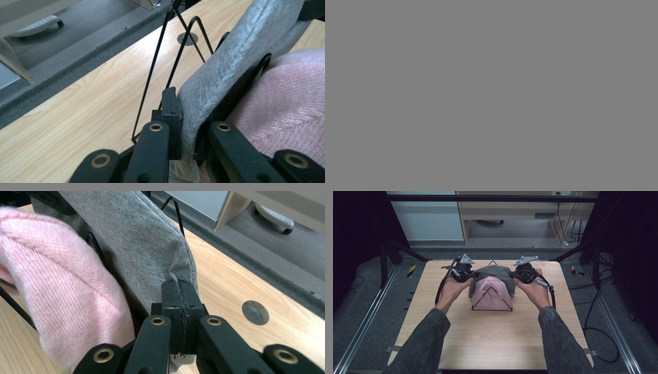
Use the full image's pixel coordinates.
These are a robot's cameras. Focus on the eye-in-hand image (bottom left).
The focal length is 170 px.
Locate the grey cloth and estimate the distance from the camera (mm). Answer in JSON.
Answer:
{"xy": [132, 232], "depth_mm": 111}

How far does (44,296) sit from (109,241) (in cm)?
5.6

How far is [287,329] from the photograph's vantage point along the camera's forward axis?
296mm

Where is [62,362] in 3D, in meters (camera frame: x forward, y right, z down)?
(0.116, -0.069, 0.055)

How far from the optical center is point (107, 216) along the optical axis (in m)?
0.11

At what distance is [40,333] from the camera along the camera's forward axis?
10.4 centimetres

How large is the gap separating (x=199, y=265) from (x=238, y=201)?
132.7 cm

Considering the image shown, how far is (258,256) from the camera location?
1.29m

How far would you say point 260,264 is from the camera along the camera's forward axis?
4.084 ft

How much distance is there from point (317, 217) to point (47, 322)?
1.33m

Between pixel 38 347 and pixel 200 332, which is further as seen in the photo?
pixel 38 347

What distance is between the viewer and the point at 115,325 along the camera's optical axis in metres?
0.11

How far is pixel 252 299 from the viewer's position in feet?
1.07

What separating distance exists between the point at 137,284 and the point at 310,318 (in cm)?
34.4

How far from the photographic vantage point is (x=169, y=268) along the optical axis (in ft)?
0.41

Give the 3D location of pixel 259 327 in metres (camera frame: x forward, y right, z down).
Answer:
(0.292, 0.167, 0.078)

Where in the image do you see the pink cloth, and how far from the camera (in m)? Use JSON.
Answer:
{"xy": [54, 271], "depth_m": 0.098}

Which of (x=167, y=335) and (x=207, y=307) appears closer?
(x=167, y=335)
